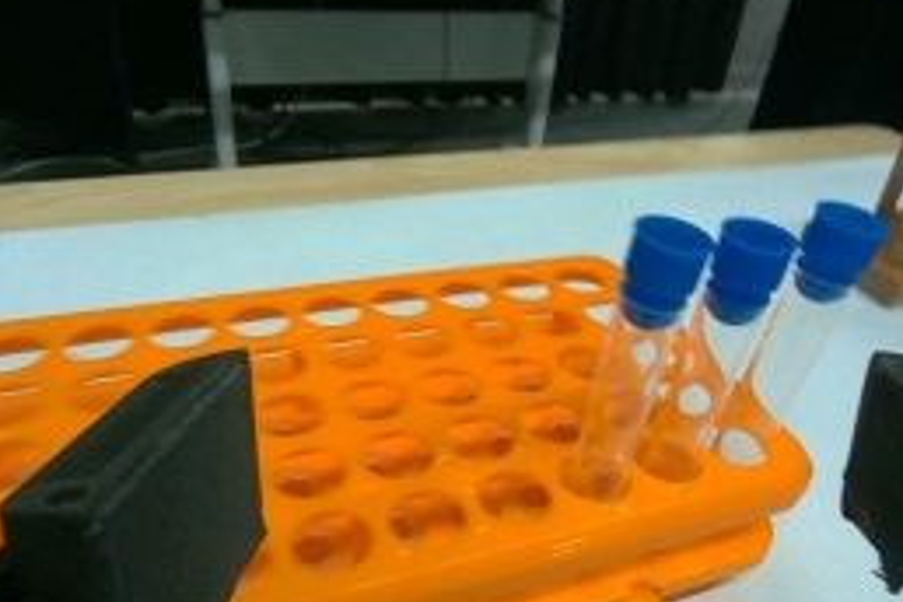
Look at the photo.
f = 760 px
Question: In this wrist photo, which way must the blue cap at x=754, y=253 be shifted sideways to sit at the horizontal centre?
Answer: Left.

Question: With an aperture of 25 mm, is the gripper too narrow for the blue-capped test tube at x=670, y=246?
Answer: No.

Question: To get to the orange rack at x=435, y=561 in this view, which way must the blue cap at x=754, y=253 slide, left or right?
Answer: Left.

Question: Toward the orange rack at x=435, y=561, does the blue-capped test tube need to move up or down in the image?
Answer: Down.

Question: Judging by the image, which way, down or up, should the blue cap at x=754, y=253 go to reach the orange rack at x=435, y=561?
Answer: Down.

